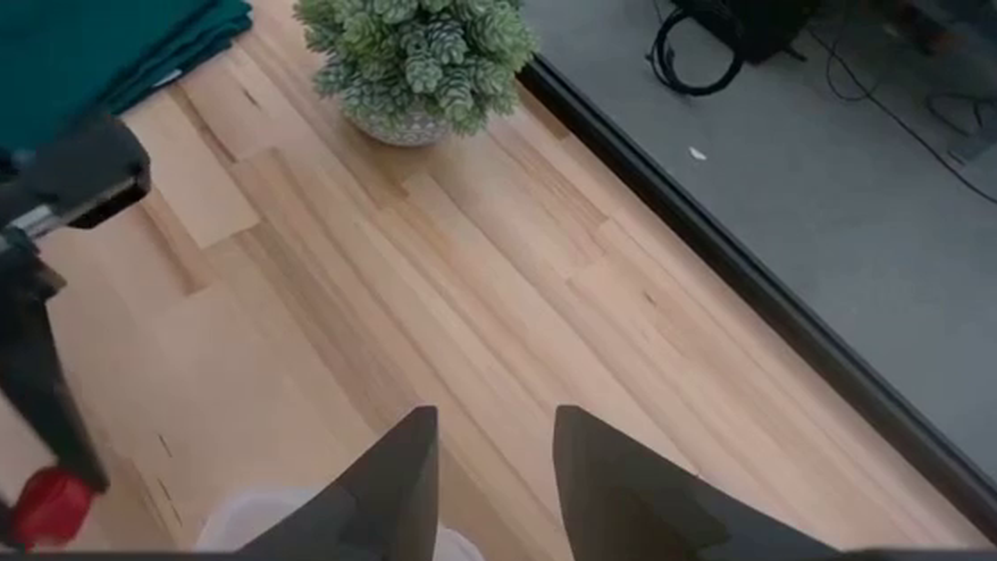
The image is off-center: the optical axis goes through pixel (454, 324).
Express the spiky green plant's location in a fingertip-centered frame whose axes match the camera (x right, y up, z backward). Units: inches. (-1.0, 6.6, -8.3)
